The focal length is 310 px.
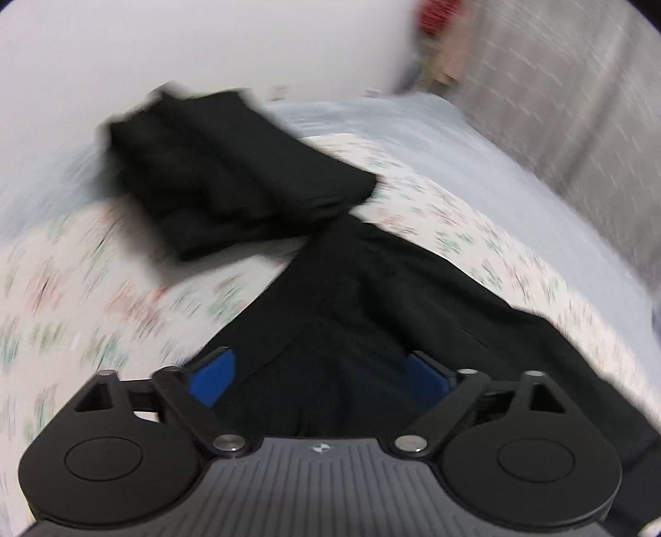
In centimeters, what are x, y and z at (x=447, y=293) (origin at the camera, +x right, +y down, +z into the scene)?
(13.5, 0.8, 33.0)

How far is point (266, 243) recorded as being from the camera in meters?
0.302

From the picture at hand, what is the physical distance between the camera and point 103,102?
62.6cm

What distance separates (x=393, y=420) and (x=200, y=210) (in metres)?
0.221

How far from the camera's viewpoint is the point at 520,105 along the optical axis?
1363mm

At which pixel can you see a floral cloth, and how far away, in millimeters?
(83, 305), 195 millimeters

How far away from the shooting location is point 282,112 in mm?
573

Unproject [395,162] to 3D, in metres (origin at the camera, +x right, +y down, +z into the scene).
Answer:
(0.133, -0.233, 0.548)

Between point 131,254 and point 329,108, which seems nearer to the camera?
point 131,254

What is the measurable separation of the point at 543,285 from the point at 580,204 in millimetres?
1684

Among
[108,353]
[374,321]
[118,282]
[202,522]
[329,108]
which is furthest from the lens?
[329,108]

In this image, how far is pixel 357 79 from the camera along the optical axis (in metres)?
1.252

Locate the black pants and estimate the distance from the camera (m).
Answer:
(412,297), 0.292 m

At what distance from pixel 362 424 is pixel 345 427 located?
0.013 meters

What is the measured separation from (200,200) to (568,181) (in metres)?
2.081

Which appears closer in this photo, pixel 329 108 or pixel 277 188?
pixel 277 188

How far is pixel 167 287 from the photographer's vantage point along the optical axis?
0.773ft

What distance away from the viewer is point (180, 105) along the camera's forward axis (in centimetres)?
27.8

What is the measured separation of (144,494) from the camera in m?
0.041
